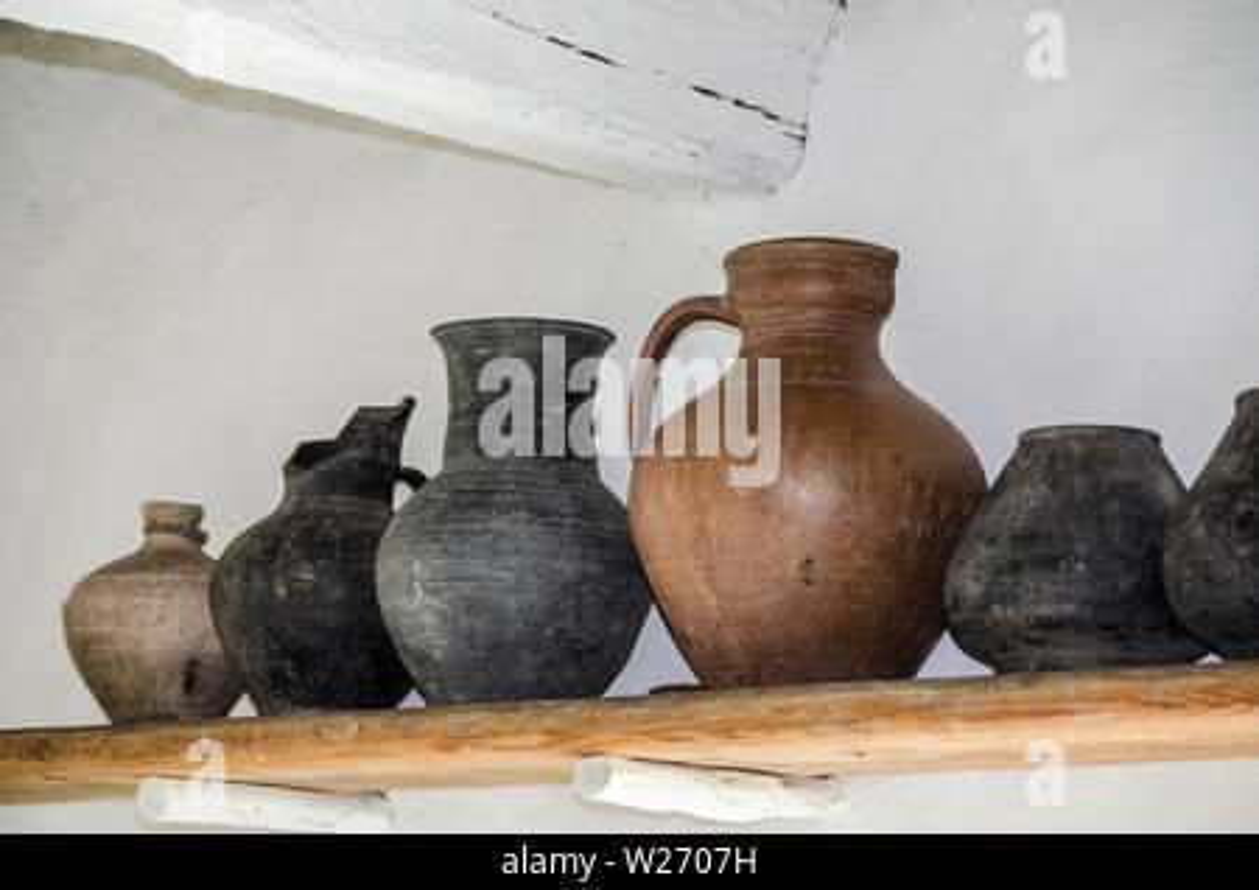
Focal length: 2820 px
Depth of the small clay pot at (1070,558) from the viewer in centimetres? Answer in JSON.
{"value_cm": 189}
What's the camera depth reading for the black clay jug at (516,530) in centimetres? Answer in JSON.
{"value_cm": 215}
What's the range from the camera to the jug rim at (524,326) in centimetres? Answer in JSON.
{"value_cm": 224}
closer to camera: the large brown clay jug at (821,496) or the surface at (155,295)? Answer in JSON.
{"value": "large brown clay jug at (821,496)"}
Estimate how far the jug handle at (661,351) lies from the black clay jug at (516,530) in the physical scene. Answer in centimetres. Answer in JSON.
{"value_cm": 18}
